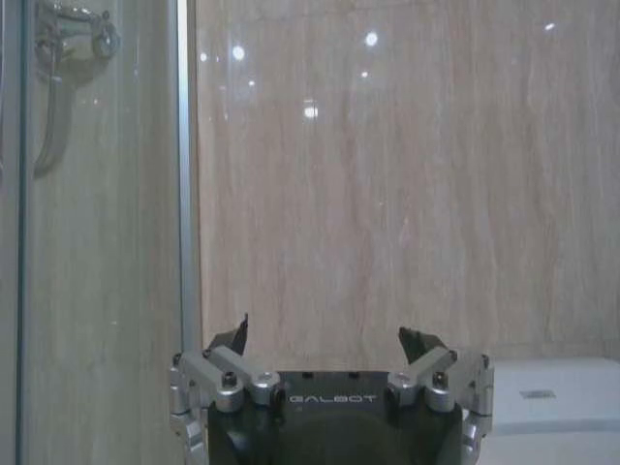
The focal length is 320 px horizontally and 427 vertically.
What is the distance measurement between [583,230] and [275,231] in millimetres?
633

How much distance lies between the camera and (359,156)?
2.280 feet

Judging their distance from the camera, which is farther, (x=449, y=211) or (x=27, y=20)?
(x=449, y=211)

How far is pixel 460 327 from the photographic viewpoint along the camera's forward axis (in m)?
0.629

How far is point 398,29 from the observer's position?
0.728m

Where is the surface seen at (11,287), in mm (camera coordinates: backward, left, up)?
(-308, 297, -32)

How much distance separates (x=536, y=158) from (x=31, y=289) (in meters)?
0.856

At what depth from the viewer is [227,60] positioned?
73.2 centimetres

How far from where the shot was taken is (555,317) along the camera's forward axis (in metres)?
0.617

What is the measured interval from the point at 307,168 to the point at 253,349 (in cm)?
31.3

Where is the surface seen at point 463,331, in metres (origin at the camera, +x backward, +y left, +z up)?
(-0.628, -0.299, -0.133)

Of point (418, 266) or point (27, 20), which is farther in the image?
point (418, 266)

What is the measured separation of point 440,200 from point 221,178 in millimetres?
479

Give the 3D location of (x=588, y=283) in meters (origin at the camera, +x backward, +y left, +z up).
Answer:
(-0.620, -0.545, -0.059)

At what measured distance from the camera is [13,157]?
1.044 ft

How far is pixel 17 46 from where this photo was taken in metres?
0.336

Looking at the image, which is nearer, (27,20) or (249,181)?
(27,20)

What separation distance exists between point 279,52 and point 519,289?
647 mm

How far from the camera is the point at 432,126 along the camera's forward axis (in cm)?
69.5

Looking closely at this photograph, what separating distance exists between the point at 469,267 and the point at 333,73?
43.8 cm

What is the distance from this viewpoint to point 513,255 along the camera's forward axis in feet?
2.103
